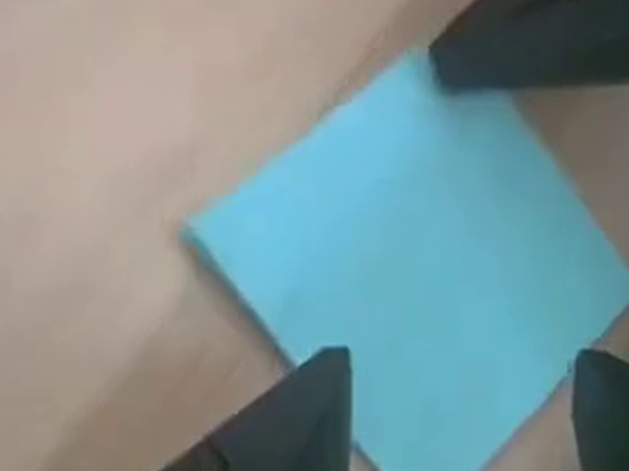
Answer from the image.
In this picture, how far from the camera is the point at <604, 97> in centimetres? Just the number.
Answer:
18.1
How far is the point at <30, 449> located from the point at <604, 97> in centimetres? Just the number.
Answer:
14.9
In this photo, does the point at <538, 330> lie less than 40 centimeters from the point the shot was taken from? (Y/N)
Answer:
Y
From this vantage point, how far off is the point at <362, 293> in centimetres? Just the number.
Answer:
14.9
